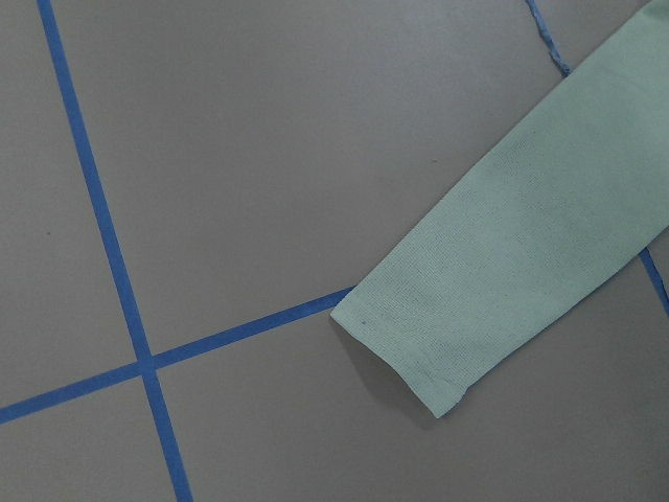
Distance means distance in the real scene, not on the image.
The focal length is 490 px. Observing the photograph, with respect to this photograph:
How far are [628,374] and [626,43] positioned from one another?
29.6 centimetres

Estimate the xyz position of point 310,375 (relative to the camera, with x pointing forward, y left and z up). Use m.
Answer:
(0.353, 0.017, -0.089)

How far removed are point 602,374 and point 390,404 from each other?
0.170 m

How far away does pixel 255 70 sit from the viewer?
39.2 cm

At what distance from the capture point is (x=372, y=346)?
0.347m

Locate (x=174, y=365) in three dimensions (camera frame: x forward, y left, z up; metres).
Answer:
(0.342, 0.113, -0.079)

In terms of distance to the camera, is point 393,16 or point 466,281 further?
point 393,16

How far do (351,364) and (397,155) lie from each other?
0.555 ft

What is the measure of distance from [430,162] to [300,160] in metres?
0.105

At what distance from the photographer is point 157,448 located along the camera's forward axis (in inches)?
13.04

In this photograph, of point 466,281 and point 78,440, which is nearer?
point 78,440

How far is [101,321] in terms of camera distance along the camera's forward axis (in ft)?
1.124

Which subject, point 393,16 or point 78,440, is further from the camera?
point 393,16

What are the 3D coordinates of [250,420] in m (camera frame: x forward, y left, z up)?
(0.342, 0.059, -0.117)

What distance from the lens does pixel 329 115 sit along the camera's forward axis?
1.288 feet

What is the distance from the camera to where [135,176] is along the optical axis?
36.4 cm

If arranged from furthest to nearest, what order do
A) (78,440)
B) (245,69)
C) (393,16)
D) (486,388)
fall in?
(393,16) > (245,69) > (486,388) > (78,440)

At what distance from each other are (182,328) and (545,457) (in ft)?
0.927

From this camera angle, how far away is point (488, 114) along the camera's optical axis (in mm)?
410

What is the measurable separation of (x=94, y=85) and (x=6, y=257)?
14.4cm

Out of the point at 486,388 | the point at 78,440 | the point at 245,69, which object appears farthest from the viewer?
the point at 245,69

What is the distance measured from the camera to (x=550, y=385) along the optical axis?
37.1cm

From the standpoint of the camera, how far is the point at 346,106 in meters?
0.396
